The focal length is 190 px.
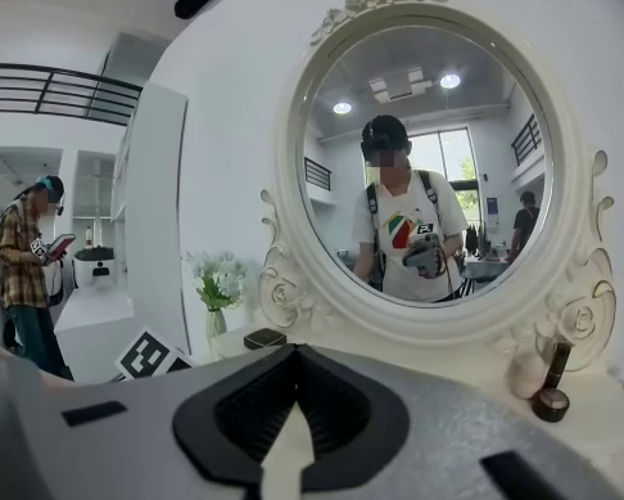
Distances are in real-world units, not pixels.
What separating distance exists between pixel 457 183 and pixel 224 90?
779 mm

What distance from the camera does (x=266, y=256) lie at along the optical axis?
43.1 centimetres

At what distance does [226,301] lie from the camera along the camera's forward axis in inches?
16.49

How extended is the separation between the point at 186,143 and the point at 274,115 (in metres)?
0.663

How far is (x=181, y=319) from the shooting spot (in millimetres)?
806

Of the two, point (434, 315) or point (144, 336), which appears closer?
point (144, 336)

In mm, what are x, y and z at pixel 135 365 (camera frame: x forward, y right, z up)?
(149, -197, -132)

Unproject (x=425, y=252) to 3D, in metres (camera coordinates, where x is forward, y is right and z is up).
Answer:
(0.279, 0.176, -0.004)

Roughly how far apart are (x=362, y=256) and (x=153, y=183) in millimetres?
936

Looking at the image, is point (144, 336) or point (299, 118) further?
point (299, 118)

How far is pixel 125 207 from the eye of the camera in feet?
1.954

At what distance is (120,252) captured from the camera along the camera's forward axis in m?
0.981

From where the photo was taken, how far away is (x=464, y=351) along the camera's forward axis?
22.5 centimetres

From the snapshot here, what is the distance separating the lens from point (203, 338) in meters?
0.747

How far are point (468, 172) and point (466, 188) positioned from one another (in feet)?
0.080

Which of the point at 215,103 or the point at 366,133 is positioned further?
the point at 215,103

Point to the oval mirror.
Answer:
(435, 157)

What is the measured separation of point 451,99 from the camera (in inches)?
9.31
